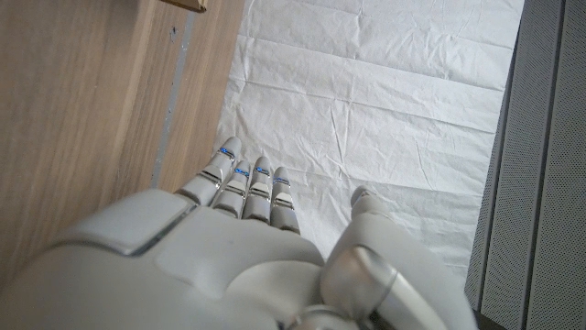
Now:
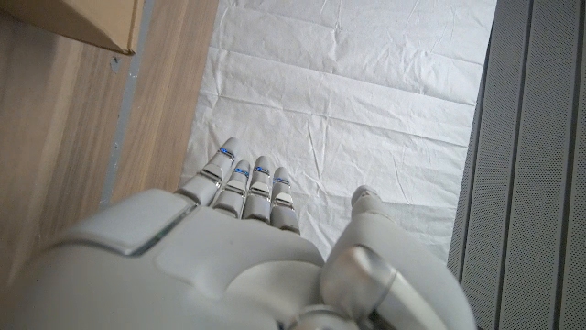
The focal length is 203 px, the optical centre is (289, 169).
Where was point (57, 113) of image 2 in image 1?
[135, 68]
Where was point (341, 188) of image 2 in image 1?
[363, 171]
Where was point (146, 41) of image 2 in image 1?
[194, 18]
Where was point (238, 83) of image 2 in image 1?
[264, 69]
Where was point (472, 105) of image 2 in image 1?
[500, 91]
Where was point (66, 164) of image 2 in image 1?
[137, 117]
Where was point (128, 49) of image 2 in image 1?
[202, 6]
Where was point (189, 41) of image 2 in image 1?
[223, 26]
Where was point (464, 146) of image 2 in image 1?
[491, 132]
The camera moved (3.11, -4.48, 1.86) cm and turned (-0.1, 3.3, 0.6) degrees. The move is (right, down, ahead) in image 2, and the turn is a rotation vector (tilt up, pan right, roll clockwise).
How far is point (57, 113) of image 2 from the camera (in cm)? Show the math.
Same point in image 1: (135, 68)
Lens distortion: small, but non-square pixels can throw off triangulation
Depth ≈ 16.6 cm
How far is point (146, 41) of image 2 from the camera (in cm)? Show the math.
Same point in image 1: (194, 18)
Lens distortion: small, but non-square pixels can throw off triangulation
Depth ≈ 26.3 cm
